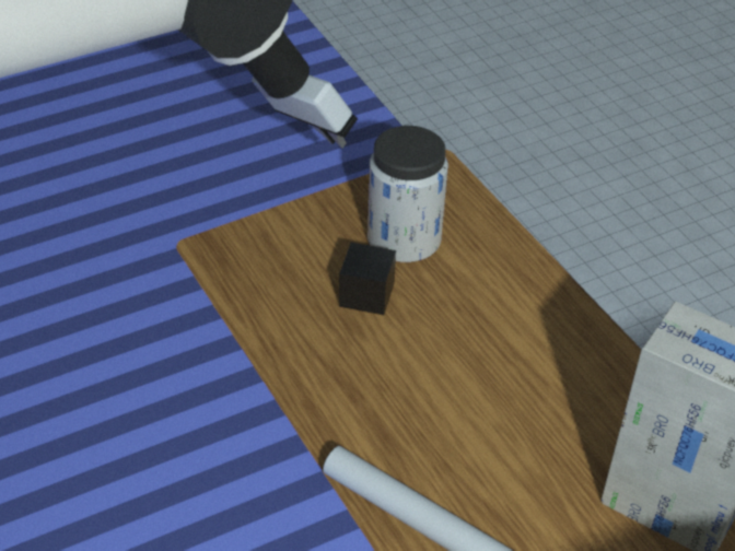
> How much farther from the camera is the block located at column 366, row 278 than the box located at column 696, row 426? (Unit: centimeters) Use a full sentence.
How much farther the block located at column 366, row 278 is than the box located at column 696, row 426 from the camera: 22.4 cm.
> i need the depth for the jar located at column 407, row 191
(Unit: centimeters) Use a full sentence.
The jar located at column 407, row 191 has a depth from the camera of 111.1 cm.
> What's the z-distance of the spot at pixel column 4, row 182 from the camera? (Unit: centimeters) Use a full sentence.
The distance from the camera to the spot at pixel column 4, row 182 is 124.9 cm.
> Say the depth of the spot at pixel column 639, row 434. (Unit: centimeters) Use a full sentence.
The spot at pixel column 639, row 434 lies at roughly 91.7 cm from the camera.
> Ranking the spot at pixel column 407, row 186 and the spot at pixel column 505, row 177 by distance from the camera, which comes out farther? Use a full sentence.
Of the two, the spot at pixel column 407, row 186 and the spot at pixel column 505, row 177, the farther is the spot at pixel column 505, row 177.
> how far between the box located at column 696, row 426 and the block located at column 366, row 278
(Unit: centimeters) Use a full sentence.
The segment joining the box located at column 696, row 426 and the block located at column 366, row 278 has a length of 33.7 cm.
